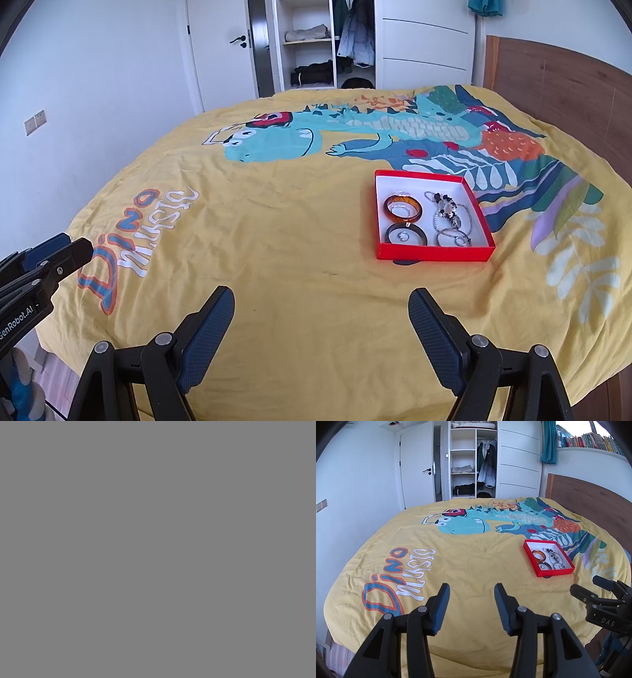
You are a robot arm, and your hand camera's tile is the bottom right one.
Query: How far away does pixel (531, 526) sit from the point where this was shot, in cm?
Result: 74.4 centimeters
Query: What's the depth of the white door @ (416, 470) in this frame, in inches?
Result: 60.9 inches
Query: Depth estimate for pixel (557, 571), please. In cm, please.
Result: 39.3 centimeters
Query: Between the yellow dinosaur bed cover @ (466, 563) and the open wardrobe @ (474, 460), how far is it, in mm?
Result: 1761 millimeters
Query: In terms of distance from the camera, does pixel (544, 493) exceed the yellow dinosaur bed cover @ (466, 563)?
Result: yes
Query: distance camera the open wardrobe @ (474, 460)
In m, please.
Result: 1.453 meters
